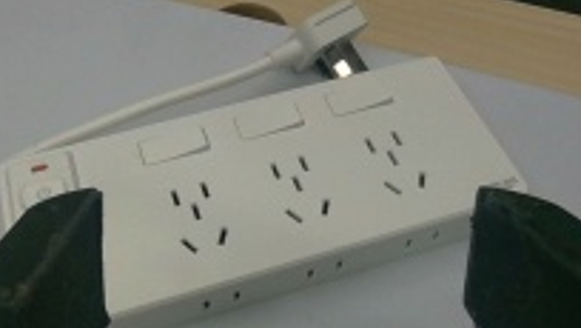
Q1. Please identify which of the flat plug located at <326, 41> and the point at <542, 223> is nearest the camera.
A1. point at <542, 223>

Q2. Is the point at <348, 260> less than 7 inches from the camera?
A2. no

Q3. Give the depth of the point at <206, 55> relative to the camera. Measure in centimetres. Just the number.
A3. 34.0

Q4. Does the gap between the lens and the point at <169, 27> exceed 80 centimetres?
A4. no

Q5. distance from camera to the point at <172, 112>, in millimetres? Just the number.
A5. 312

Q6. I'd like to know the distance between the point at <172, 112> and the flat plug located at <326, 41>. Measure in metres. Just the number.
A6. 0.084

